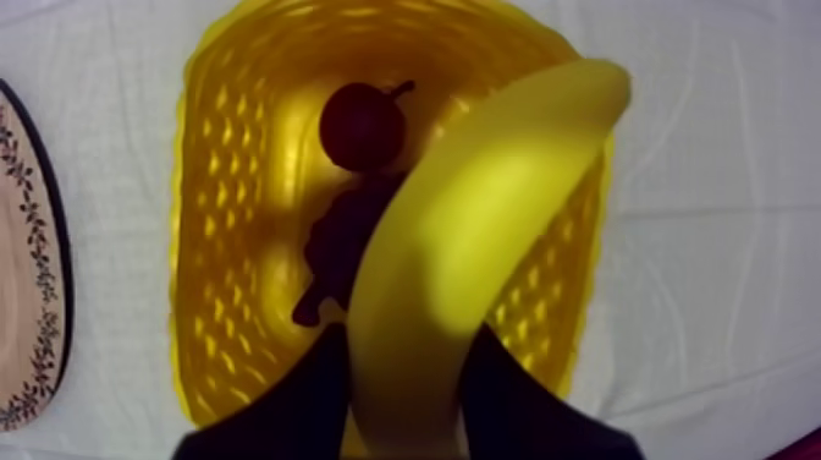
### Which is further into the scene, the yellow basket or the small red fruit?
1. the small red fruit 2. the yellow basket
1

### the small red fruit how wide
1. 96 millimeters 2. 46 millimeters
2

